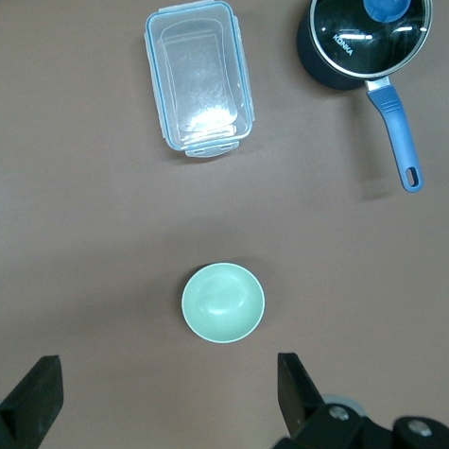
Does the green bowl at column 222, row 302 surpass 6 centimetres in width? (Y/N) Y
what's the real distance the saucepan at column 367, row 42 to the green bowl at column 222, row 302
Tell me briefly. 45.4 centimetres or so.
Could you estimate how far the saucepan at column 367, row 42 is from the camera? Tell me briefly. The saucepan at column 367, row 42 sits about 51.5 centimetres away.
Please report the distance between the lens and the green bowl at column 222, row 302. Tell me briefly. It's about 62.9 centimetres away.
